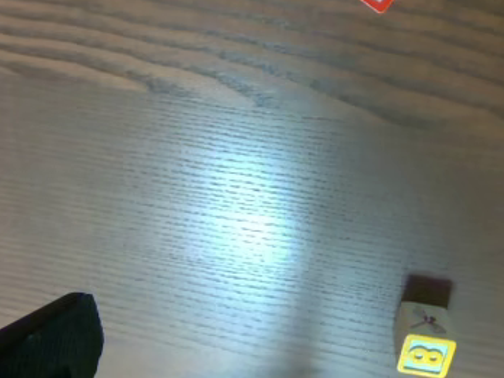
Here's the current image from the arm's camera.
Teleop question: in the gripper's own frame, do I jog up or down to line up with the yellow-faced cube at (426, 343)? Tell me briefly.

It's down.

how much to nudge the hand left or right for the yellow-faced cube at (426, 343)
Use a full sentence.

Centering the tool tip on the yellow-faced cube at (426, 343) calls for a sideways translation of 2.6 inches to the right.

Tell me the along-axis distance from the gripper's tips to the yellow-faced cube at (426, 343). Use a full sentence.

Ignoring sideways offset, the yellow-faced cube at (426, 343) is ahead of the fingertips along the tool axis by 4.9 inches.

